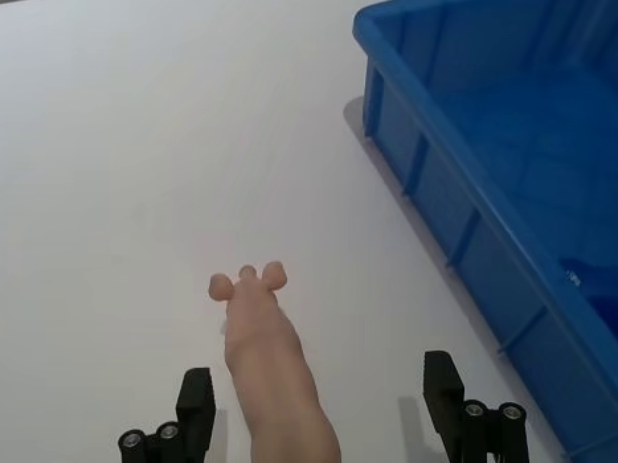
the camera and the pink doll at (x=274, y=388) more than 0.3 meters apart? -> Nope.
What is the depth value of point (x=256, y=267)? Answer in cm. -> 25
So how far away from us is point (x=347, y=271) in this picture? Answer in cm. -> 25
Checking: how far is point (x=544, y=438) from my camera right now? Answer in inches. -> 8
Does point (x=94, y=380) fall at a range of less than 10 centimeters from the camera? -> Nope.
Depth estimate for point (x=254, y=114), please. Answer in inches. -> 12
